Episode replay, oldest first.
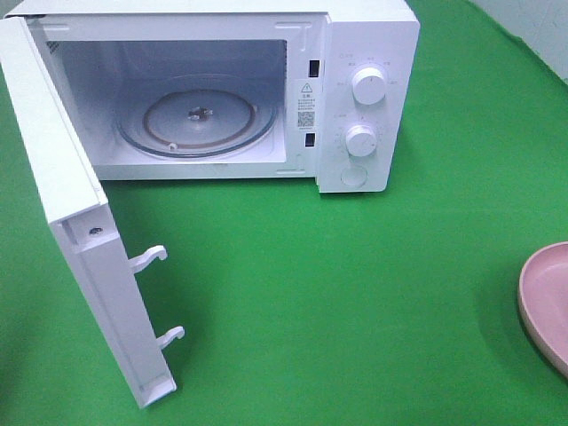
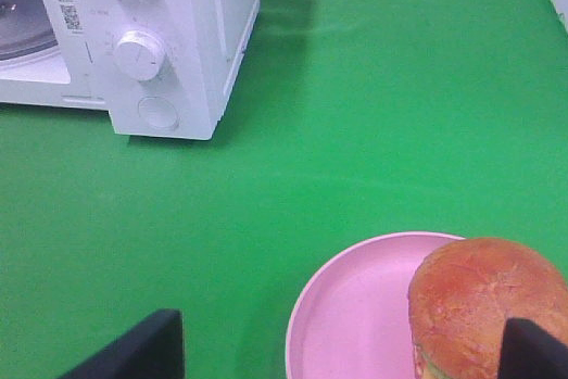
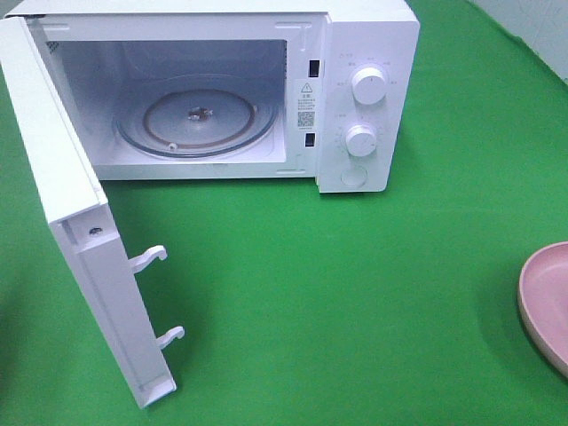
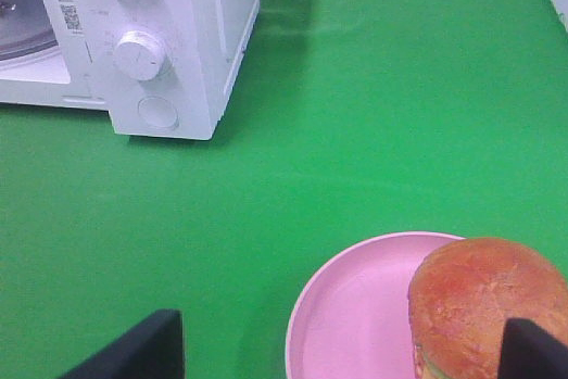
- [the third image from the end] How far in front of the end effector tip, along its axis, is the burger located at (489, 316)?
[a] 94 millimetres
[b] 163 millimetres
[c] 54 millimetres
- b
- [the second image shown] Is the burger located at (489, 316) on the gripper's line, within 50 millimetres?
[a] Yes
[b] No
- b
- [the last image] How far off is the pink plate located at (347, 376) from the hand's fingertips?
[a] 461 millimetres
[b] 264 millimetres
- b
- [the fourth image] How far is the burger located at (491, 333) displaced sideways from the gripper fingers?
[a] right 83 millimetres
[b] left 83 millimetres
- a
